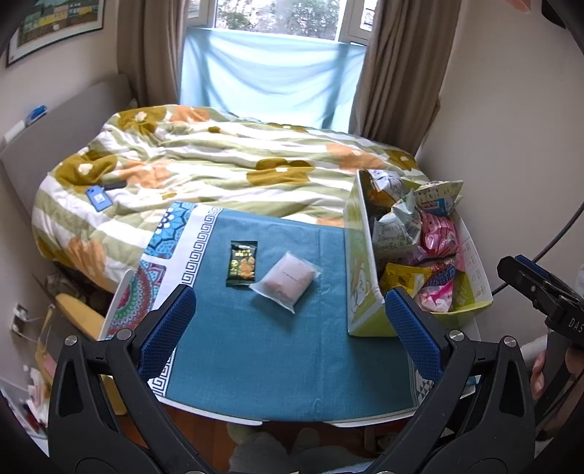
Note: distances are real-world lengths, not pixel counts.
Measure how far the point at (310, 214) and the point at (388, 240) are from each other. Approximately 49.8 cm
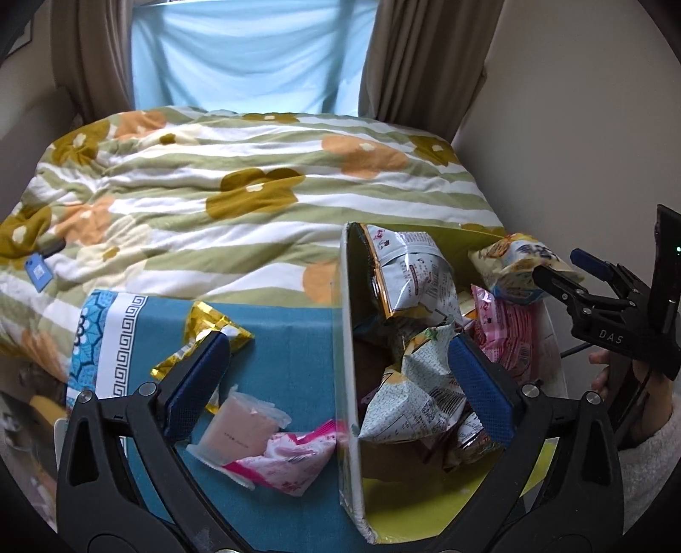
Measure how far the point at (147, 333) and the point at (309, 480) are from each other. Approximately 29.0 cm
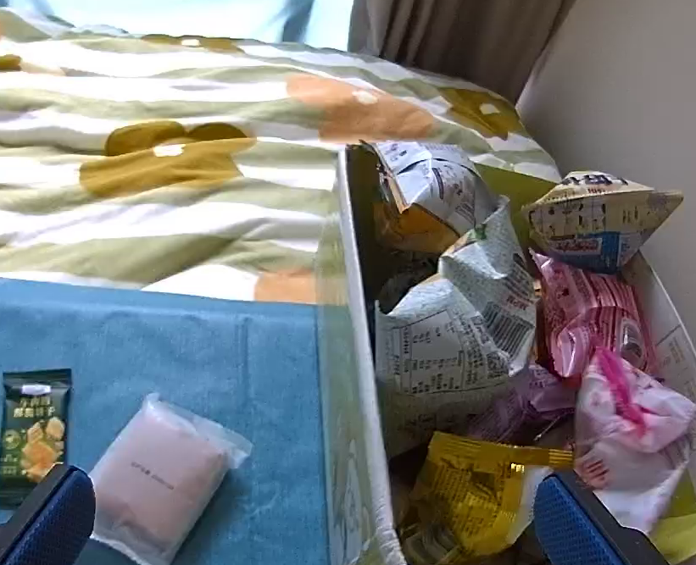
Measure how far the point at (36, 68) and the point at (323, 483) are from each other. Approximately 102.3 cm
